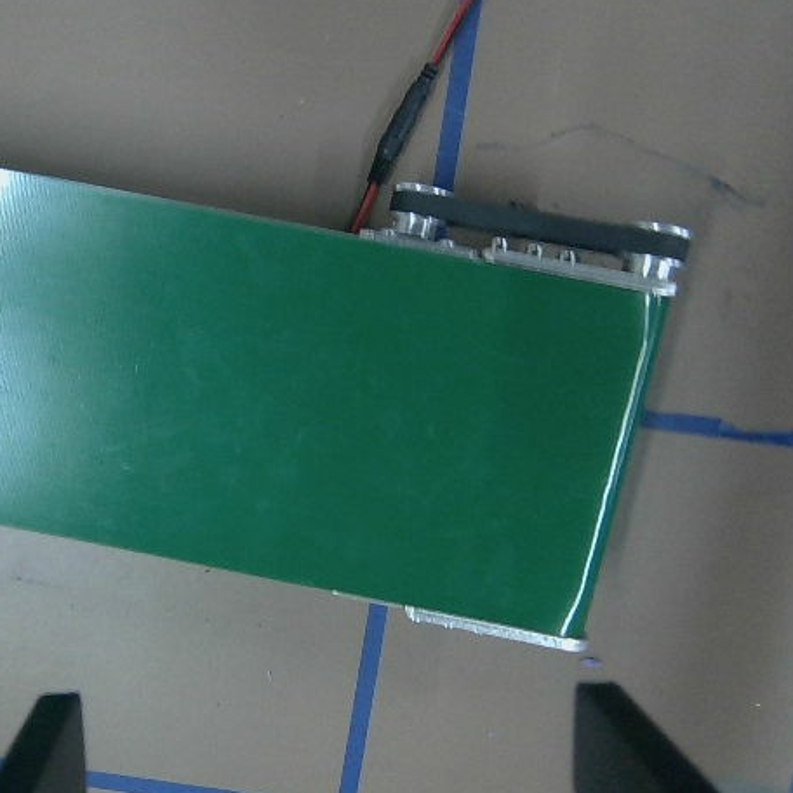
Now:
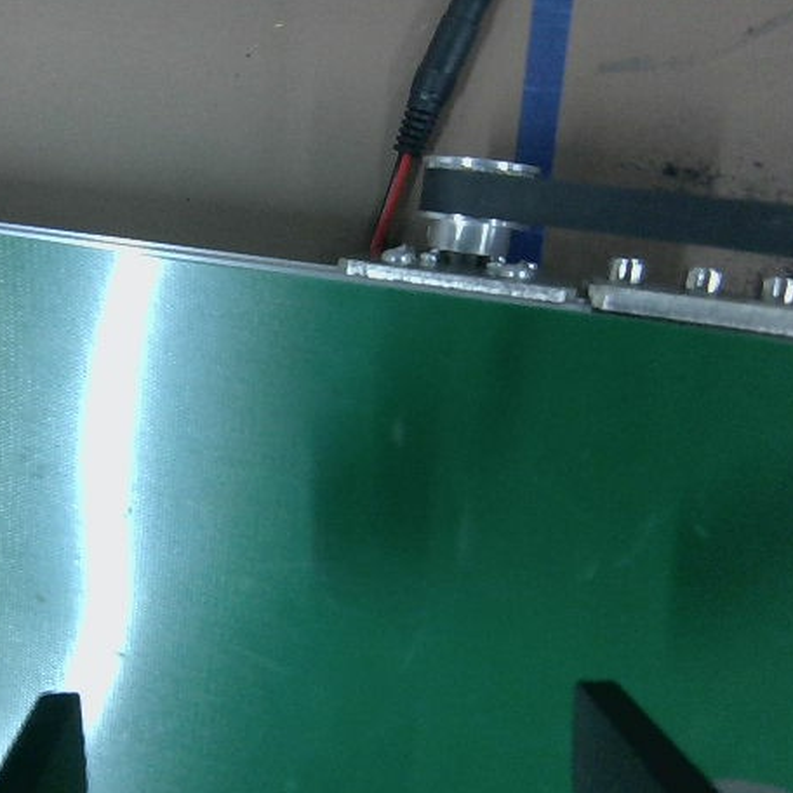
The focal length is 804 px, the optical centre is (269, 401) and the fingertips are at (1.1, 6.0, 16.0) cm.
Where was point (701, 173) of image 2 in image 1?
[527, 206]
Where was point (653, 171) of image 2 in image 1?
[504, 203]
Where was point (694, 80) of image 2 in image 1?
[525, 157]
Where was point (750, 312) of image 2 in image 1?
[556, 263]
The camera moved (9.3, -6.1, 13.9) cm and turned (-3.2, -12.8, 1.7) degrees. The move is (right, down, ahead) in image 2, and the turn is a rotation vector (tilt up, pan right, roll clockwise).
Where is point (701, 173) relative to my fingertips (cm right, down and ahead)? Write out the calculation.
In image 1: (527, 206)
Lens distortion: small
Corrected for the turn = (527, 206) rotated by (3.2, 12.8, -1.7) degrees = (743, 123)
Parallax in y = 123 - 173 = -50 px
Pixels from centre = 123 - 401 = -278 px
Depth = (focal length * move down - pixels from centre * move ahead) / parallax = (804 * (-6.1) - (-278) * 13.9) / (-50) = (-4904.4 - (-3864.2)) / (-50) = -1040.2 / (-50) = 20.8 cm
Right of the camera = (x - centre x) * depth / focal length = (701 - 269) * 20.8 / 804 = 11.2 cm
Down from the camera = (y - centre y) * depth / focal length = (173 - 401) * 20.8 / 804 = -5.9 cm
From the fingertips = (right, down, depth) - fingertips = (11.2, -5.9, 20.8) - (1.1, 6.0, 16.0) = (10.1, -11.9, 4.8) cm
Between the fingers? no
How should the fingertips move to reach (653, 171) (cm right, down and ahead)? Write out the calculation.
In image 1: (504, 203)
Lens distortion: small
Corrected for the turn = (504, 203) rotated by (3.2, 12.8, -1.7) degrees = (715, 122)
Parallax in x = 715 - 653 = 62 px
Pixels from centre = 715 - 269 = 446 px
Depth = (focal length * move right - pixels from centre * move ahead) / parallax = (804 * 9.3 - 446 * 13.9) / 62 = (7477.2 - 6199.4) / 62 = 1277.8 / 62 = 20.6 cm
Right of the camera = (x - centre x) * depth / focal length = (653 - 269) * 20.6 / 804 = 9.8 cm
Down from the camera = (y - centre y) * depth / focal length = (171 - 401) * 20.6 / 804 = -5.9 cm
From the fingertips = (right, down, depth) - fingertips = (9.8, -5.9, 20.6) - (1.1, 6.0, 16.0) = (8.7, -11.9, 4.6) cm
Between the fingers? no
